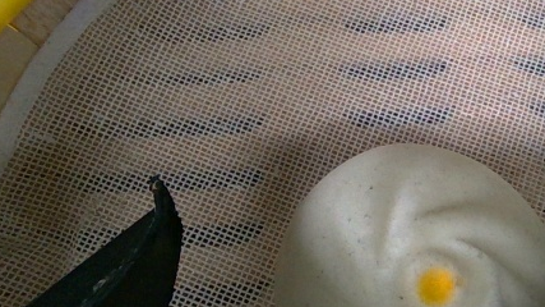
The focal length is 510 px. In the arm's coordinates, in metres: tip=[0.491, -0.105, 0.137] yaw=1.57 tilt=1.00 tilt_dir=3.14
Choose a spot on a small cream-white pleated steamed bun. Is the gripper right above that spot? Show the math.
Small cream-white pleated steamed bun: at (418, 276)
Going straight down, the gripper lands at: (387, 219)
Offset right in the picture ≈ 0.003 m
Offset up in the picture ≈ -0.013 m
Picture right, in the arm's axes = (cos(yaw), sin(yaw)) = (cos(1.57), sin(1.57)) = (0.001, 1.000)
Picture up, in the arm's axes = (-sin(yaw), cos(yaw)) = (-1.000, 0.001)
Move = offset right * picture right + offset up * picture up = 0.003 * (0.001, 1.000) + (-0.013) * (-1.000, 0.001) = (0.013, 0.003) m
Target = tip + move = (0.491, -0.105) + (0.013, 0.003) = (0.504, -0.102) m
Distance to move = sqrt(0.013^2 + 0.003^2) = 0.013 m
Lined up (within 0.02 m)? 0.013 < 0.02, so yes
